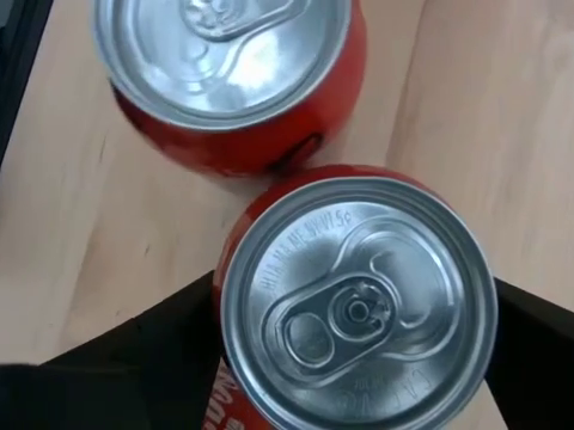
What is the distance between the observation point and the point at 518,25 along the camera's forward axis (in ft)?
0.66

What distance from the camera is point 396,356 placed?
0.244ft

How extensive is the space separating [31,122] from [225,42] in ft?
0.60

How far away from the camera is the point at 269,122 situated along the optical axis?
0.08m

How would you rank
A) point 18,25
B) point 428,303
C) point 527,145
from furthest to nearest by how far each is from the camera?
point 18,25
point 527,145
point 428,303

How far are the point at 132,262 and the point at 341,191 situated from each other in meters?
0.16

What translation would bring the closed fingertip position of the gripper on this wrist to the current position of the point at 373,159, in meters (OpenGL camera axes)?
(0.028, 0.048, -0.091)

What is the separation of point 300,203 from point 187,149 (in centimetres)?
3.1

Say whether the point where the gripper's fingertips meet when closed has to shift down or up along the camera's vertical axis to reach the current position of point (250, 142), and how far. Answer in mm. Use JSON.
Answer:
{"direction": "up", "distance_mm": 35}

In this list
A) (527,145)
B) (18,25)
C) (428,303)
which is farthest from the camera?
(18,25)

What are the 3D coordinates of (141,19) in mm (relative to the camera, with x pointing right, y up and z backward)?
(-30, 41, -82)

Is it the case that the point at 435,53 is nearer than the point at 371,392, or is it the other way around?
the point at 371,392

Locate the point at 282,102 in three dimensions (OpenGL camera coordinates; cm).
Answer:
(-0.1, 2.3, -8.0)

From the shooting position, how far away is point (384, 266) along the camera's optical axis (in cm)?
7.5

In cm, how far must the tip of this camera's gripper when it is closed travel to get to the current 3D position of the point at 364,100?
12.5

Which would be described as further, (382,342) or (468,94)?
(468,94)

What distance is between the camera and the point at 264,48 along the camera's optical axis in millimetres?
81

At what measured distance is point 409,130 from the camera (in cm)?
19.9

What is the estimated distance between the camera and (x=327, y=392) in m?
0.07

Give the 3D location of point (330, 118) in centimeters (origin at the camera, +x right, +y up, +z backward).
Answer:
(1.0, 2.3, -9.1)

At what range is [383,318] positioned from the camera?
0.07 m

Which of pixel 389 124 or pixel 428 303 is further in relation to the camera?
pixel 389 124

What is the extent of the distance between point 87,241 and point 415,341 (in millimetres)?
184

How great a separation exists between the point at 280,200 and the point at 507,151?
16.9cm

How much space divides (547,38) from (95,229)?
260mm

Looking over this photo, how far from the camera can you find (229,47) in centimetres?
8.1

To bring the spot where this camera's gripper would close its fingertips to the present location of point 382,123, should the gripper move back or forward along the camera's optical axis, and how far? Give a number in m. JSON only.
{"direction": "forward", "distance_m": 0.093}
